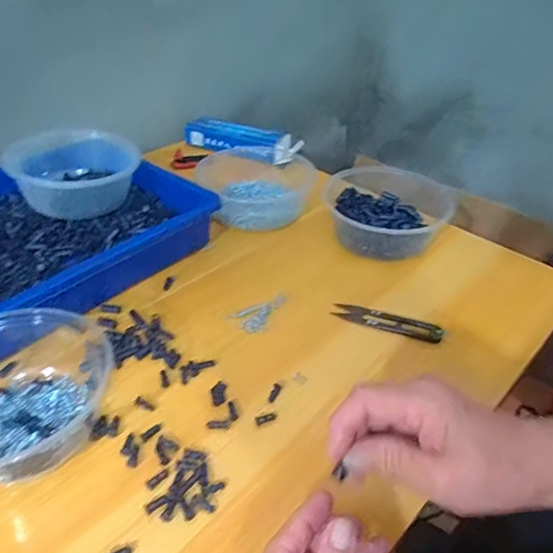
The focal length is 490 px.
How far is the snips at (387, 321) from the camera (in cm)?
46.2
